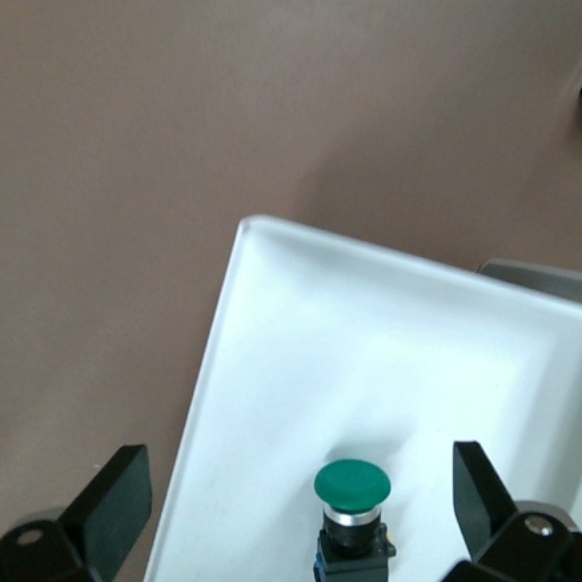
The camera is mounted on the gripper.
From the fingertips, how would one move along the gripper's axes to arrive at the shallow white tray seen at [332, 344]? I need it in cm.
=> 1.1 cm right, 0.4 cm up, 11.2 cm forward.
